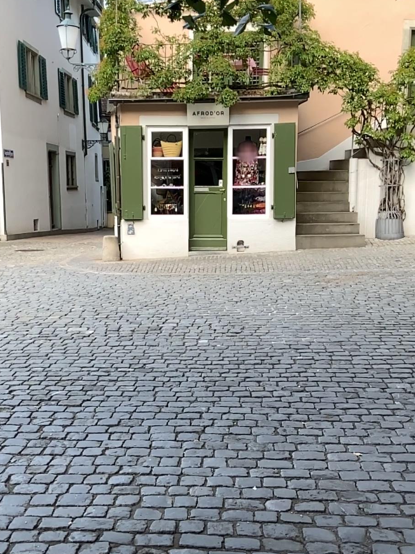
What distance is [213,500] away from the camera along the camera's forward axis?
355 centimetres

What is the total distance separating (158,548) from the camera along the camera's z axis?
10.1 feet

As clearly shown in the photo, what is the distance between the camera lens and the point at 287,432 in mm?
4443

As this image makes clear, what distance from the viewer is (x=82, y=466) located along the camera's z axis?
3957 millimetres

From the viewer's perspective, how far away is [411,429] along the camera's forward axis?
446cm

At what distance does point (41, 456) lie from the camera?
4.10 m

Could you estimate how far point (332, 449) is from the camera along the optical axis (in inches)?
164
